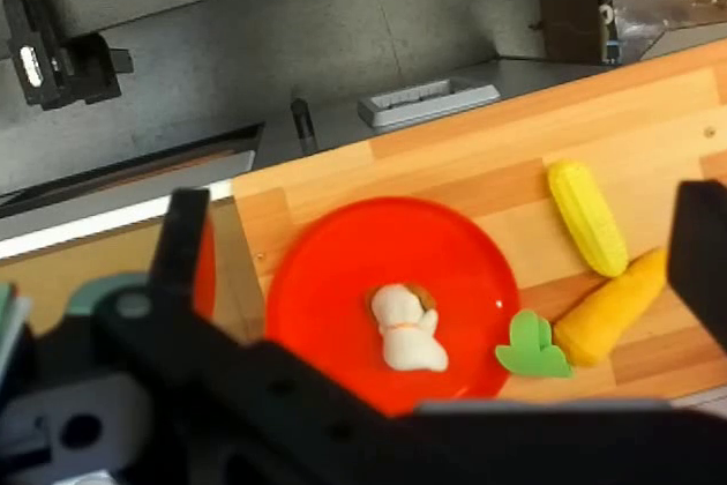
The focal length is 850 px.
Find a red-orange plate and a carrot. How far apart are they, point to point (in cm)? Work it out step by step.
Red-orange plate: at (387, 240), depth: about 63.0 cm
Carrot: at (597, 321), depth: about 60.2 cm
Offset in the image plane: about 15.6 cm
Depth offset = 63.0 - 60.2 = 2.8 cm
Distance = sqrt(offset in the image plane^2 + depth offset^2) = sqrt(15.6^2 + 2.8^2) = 15.8 cm
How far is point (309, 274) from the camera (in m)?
0.638
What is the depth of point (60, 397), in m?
0.111
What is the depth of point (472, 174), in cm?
62.3
